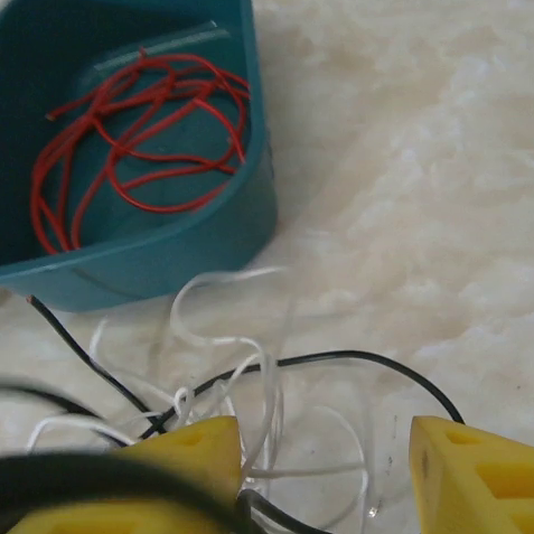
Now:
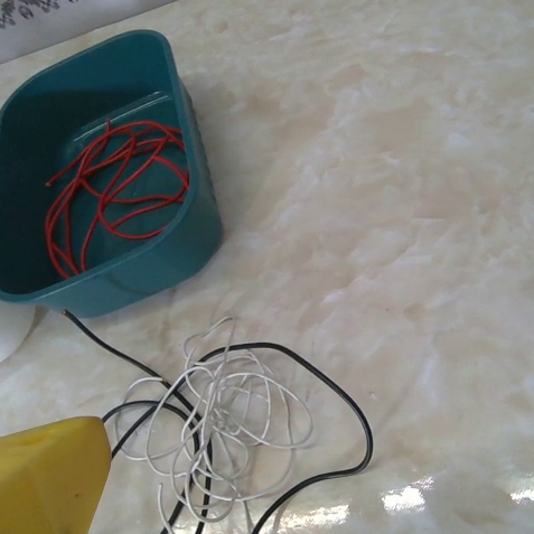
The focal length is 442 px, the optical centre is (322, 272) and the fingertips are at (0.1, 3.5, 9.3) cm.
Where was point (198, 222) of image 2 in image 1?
[252, 203]
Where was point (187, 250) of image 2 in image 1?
[228, 242]
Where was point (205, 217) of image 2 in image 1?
[262, 198]
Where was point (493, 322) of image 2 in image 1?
out of view
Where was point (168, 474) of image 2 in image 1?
out of view
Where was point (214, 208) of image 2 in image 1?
[271, 188]
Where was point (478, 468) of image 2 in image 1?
out of view
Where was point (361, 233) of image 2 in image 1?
[482, 260]
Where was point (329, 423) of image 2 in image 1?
out of view
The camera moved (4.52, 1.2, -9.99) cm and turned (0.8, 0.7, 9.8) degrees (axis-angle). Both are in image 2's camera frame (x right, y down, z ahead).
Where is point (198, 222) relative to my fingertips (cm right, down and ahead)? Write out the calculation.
Same point in image 1: (252, 203)
Lens distortion: small
Corrected for the turn = (252, 203) rotated by (-0.8, -0.7, -9.8) degrees = (236, 223)
Parallax in x = 236 − 198 = 38 px
Pixels from centre = 236 − 322 = -86 px
Depth = (focal length × move right − pixels from centre × move ahead) ÷ parallax = (442 × 4.52 − (-86) × (-9.99)) ÷ 38 = (1997.84 − 859.14) ÷ 38 = 1138.7 ÷ 38 = 30.0 cm
Right of the camera = (x − centre x) × depth ÷ focal length = (198 − 322) × 30.0 ÷ 442 = -8.4 cm
Down from the camera = (y − centre y) × depth ÷ focal length = (222 − 272) × 30.0 ÷ 442 = -3.4 cm
Offset = (right, down, depth) − fingertips = (-8.4, -3.4, 30.0) − (0.1, 3.5, 9.3) = (-8.5, -6.9, 20.7) cm
Would the fingertips close on that exact spot? no
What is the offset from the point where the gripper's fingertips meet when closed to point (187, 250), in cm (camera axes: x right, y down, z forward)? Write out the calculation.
Same point in image 1: (228, 242)
Lens distortion: small
Corrected for the turn = (228, 242) rotated by (-0.8, -0.7, -9.8) degrees = (219, 265)
Parallax in x = 219 − 187 = 32 px
Pixels from centre = 219 − 322 = -103 px
Depth = (focal length × move right − pixels from centre × move ahead) ÷ parallax = (442 × 4.52 − (-103) × (-9.99)) ÷ 32 = (1997.84 − 1028.97) ÷ 32 = 968.87 ÷ 32 = 30.3 cm
Right of the camera = (x − centre x) × depth ÷ focal length = (187 − 322) × 30.3 ÷ 442 = -9.3 cm
Down from the camera = (y − centre y) × depth ÷ focal length = (250 − 272) × 30.3 ÷ 442 = -1.5 cm
Offset = (right, down, depth) − fingertips = (-9.3, -1.5, 30.3) − (0.1, 3.5, 9.3) = (-9.4, -5.0, 21.0) cm
Would the fingertips close on that exact spot? no
